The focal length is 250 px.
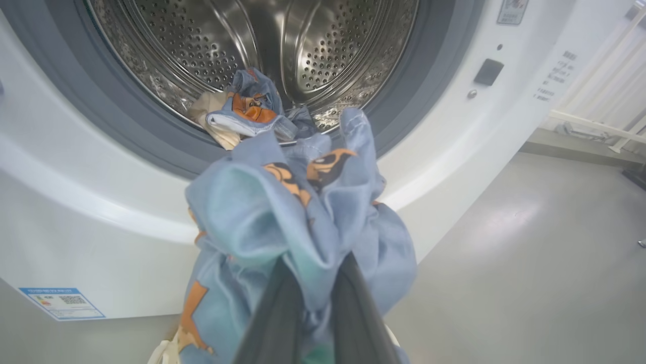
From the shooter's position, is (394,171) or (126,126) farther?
(394,171)

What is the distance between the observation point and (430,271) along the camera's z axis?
2.142 feet

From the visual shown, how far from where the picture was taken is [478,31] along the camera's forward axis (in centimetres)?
21.2

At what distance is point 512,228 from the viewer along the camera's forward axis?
881 mm

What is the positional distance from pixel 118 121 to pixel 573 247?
134.4cm

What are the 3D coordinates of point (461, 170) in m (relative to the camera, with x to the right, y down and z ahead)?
(0.172, -0.028, 0.304)

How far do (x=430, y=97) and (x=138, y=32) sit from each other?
51.5cm

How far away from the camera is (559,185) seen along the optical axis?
1.26 meters

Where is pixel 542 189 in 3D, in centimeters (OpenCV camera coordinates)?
(106.7, -1.9, 116.7)

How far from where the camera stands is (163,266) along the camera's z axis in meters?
0.35

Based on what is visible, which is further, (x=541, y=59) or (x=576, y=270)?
(x=576, y=270)

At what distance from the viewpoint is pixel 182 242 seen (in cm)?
31.6

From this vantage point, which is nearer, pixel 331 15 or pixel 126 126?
pixel 126 126

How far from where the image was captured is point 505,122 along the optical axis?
26.3 cm

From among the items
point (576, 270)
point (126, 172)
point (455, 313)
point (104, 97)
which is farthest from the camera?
point (576, 270)

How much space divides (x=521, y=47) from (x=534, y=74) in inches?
1.11

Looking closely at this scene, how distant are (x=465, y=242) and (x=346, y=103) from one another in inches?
22.30

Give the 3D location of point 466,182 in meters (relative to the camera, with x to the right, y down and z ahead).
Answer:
(0.188, -0.014, 0.322)

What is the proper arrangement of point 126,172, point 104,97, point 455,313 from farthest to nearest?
point 455,313, point 126,172, point 104,97

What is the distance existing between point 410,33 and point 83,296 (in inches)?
22.78

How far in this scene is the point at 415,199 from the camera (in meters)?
0.33

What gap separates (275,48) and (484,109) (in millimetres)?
419

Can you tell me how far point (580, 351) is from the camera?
0.58m
